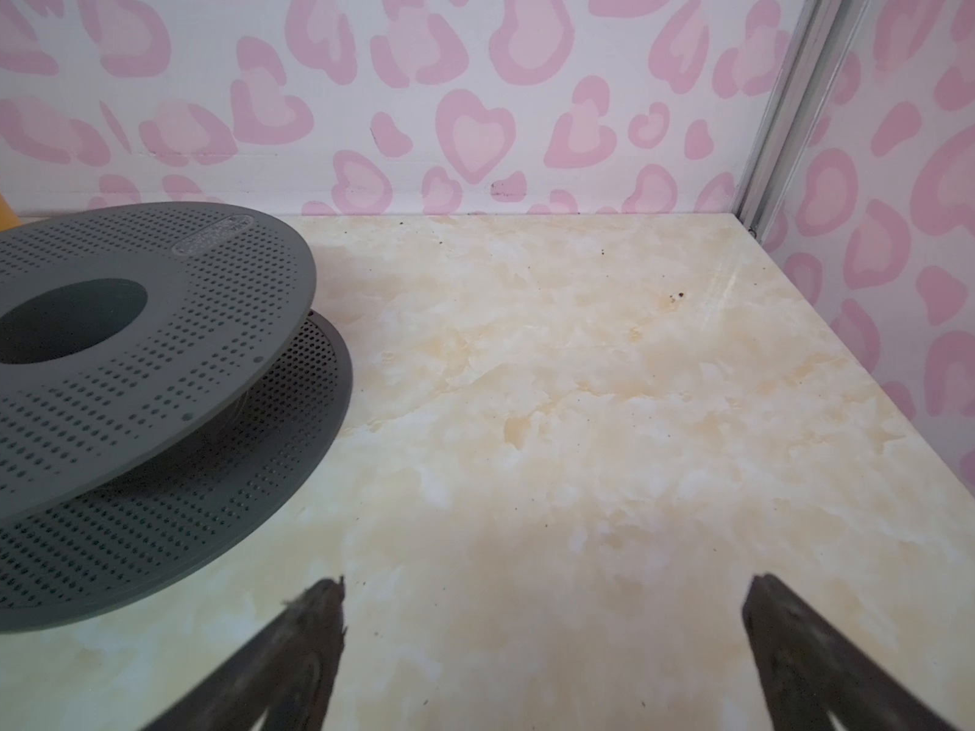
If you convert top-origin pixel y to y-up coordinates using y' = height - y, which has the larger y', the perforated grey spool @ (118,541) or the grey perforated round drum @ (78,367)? the grey perforated round drum
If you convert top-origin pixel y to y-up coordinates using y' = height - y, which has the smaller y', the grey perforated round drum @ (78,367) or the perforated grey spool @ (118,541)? the perforated grey spool
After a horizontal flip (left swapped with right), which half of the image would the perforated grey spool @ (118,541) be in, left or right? right
